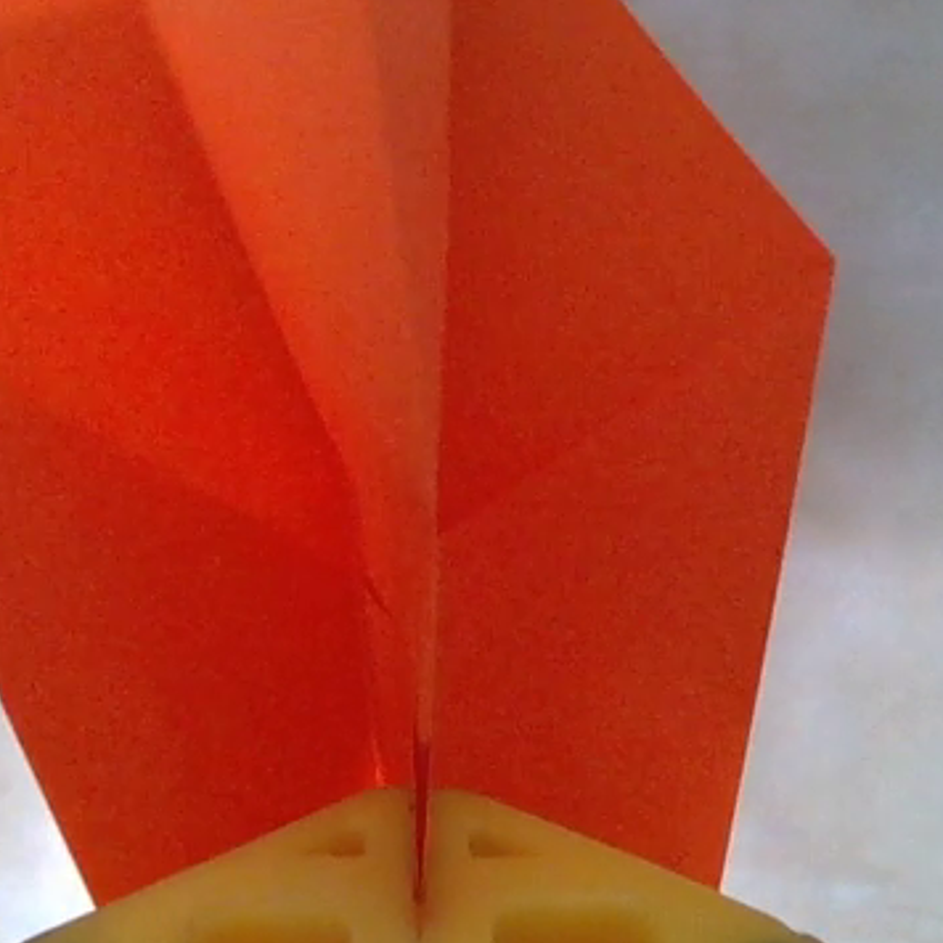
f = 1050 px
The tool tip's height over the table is 4.3 centimetres.
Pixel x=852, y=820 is 0.0 centimetres above the table.
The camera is 12.8 centimetres above the table.
